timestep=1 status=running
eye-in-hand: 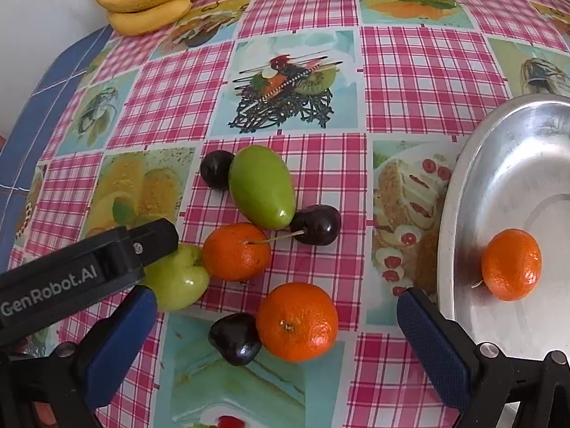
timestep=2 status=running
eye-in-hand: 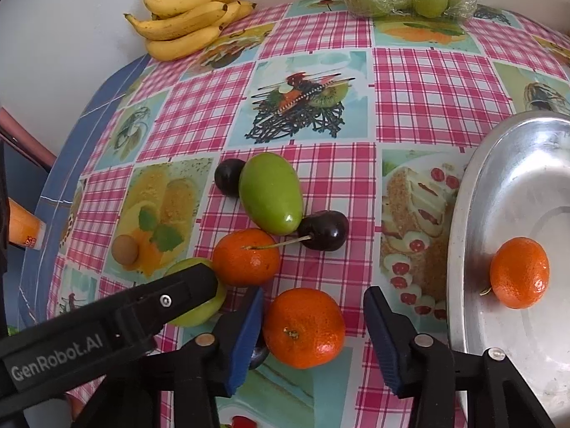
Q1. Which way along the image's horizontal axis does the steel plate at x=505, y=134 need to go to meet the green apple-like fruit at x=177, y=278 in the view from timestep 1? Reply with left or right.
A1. left

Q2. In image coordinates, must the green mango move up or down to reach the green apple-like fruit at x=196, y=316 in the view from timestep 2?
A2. down

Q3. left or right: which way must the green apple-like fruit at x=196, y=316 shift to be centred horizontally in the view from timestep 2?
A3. right

